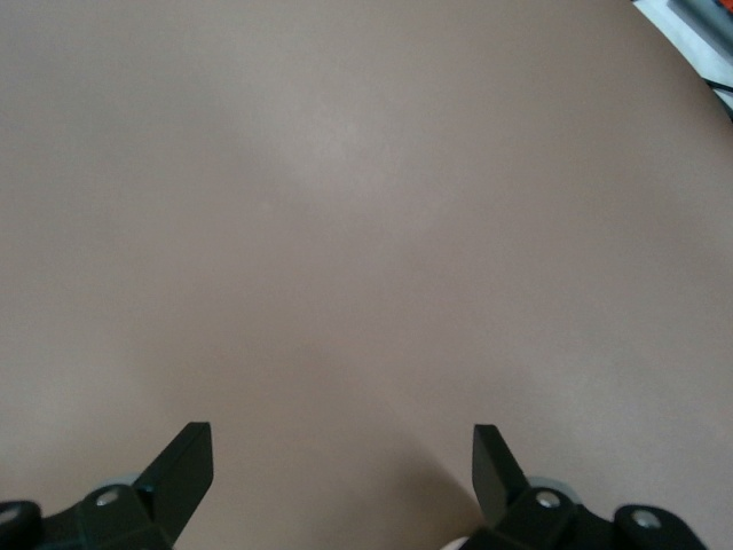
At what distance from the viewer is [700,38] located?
0.43 meters

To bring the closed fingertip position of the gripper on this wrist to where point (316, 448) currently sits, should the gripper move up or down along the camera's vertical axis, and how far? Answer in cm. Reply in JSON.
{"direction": "down", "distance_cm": 12.5}

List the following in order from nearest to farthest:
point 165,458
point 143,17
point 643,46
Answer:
1. point 165,458
2. point 643,46
3. point 143,17

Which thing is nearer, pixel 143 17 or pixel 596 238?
pixel 596 238

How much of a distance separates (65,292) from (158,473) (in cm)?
51.1

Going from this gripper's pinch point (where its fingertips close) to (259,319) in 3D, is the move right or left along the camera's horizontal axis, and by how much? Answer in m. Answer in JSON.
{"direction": "left", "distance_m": 0.114}

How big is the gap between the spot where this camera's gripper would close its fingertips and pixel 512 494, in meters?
0.07

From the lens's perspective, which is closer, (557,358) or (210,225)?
(557,358)

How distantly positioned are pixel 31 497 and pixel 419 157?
61.4 cm

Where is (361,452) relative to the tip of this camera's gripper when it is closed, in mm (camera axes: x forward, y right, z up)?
(322, 1, -127)

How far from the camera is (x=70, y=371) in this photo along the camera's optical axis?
527 mm

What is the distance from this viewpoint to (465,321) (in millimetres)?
470

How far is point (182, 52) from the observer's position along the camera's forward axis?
0.50 metres

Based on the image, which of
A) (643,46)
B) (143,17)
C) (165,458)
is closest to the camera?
(165,458)

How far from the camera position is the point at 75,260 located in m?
0.52

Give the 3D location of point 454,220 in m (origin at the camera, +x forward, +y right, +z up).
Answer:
(0.469, 0.089, 0.063)

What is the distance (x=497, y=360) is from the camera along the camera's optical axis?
0.47m

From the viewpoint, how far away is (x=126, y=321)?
1.694ft

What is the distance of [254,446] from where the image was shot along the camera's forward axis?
50.1 cm

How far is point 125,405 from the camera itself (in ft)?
1.70

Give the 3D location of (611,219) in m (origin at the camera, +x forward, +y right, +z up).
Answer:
(0.450, 0.246, 0.062)

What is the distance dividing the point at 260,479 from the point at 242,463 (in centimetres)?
2.8

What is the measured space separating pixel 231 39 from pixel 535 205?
1.247 feet

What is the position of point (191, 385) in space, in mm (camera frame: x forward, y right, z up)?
(509, -205, -121)

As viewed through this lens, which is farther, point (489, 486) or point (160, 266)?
point (160, 266)

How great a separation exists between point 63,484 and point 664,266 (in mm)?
722

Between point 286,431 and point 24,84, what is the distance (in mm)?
514
